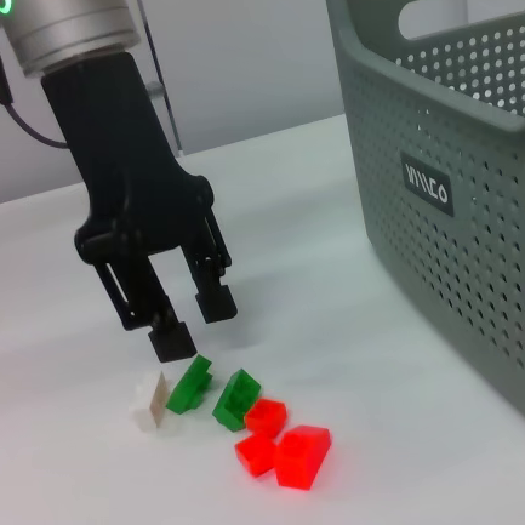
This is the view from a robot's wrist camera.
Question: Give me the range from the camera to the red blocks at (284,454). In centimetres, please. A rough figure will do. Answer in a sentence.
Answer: Looking through the camera, the red blocks at (284,454) is about 35 centimetres away.

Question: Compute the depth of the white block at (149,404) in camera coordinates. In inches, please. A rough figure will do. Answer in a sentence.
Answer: The white block at (149,404) has a depth from the camera of 16 inches.

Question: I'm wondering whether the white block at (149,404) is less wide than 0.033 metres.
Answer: yes

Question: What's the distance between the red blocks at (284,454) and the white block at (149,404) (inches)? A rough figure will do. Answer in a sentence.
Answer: Taking depth into account, the red blocks at (284,454) and the white block at (149,404) are 4 inches apart.

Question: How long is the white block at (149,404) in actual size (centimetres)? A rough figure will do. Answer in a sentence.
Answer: The longest visible dimension of the white block at (149,404) is 4 centimetres.

